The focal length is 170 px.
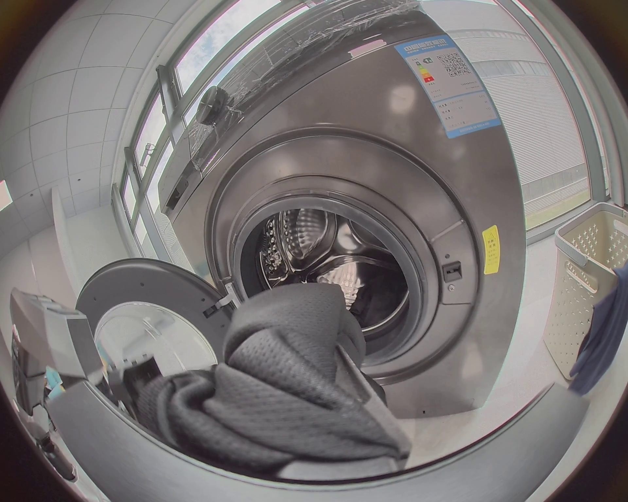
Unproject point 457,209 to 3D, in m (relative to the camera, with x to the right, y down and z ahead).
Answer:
(0.141, -0.040, 0.135)

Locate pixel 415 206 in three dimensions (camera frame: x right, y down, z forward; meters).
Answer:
(0.103, -0.045, 0.155)

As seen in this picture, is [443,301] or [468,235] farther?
[443,301]

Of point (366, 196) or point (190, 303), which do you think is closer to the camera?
point (366, 196)

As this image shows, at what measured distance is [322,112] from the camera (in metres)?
0.14

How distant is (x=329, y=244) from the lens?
523mm

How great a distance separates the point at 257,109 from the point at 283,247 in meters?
0.47

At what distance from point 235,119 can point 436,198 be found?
254 mm

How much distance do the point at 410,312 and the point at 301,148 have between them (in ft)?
0.80

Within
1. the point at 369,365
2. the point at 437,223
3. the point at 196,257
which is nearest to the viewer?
the point at 437,223

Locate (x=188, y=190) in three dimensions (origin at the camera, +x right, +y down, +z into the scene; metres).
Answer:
(-0.236, -0.113, 0.263)

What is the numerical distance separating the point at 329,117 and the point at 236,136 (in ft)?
0.41

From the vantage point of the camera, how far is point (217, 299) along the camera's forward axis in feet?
1.03

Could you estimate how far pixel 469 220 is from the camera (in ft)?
0.43

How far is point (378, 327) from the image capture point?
0.31 metres

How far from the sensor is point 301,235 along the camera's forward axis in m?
0.56

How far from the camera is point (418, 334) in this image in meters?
0.20

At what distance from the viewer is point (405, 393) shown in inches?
10.14

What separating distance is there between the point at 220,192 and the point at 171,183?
5.93 inches

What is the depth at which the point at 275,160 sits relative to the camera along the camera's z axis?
0.19 metres

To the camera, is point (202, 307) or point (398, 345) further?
point (202, 307)

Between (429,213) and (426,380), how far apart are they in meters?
0.30

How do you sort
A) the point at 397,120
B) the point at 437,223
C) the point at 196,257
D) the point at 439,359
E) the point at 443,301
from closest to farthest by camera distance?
the point at 397,120, the point at 437,223, the point at 443,301, the point at 439,359, the point at 196,257
